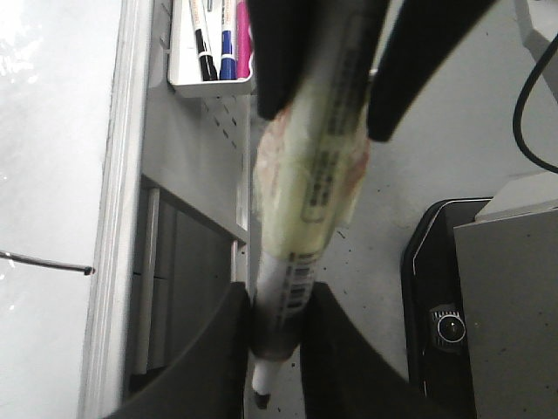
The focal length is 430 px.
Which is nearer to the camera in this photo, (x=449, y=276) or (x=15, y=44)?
(x=15, y=44)

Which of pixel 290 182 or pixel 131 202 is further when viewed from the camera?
pixel 131 202

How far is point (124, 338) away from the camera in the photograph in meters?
0.230

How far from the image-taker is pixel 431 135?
1.096m

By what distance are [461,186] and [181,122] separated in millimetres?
806

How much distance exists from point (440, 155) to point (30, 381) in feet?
3.386

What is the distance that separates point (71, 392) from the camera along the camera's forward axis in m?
0.212

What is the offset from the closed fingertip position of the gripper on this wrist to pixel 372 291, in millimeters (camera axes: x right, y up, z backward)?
(218, -199, -892)

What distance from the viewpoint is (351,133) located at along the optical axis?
0.267ft

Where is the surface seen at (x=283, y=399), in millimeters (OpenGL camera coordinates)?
(9, -468, -980)

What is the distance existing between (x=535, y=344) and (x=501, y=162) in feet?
1.879

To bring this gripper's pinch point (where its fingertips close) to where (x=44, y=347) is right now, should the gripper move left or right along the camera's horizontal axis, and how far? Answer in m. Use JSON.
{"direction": "left", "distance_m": 0.112}

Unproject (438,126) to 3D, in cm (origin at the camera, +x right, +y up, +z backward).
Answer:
(40.3, 16.7, -110.0)

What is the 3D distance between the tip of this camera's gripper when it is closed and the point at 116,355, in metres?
0.147

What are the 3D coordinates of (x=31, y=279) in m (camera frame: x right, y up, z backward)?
(-0.120, -0.043, -0.211)

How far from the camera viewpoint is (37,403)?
0.201 metres

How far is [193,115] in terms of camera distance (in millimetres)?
492

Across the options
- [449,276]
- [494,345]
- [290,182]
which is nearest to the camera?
[290,182]

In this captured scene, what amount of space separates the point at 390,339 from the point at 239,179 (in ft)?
1.833

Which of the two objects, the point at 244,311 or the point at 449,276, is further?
the point at 449,276

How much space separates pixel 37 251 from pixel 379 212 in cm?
92.2

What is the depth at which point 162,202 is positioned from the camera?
389 millimetres

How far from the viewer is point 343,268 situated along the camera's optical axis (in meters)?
1.035

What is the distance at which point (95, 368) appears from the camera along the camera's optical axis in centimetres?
22.0

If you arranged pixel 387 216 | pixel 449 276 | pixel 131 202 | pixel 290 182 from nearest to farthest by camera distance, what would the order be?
pixel 290 182 < pixel 131 202 < pixel 449 276 < pixel 387 216

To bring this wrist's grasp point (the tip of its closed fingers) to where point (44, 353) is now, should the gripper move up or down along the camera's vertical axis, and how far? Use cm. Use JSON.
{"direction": "down", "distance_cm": 4.4}

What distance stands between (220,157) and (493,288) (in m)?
0.473
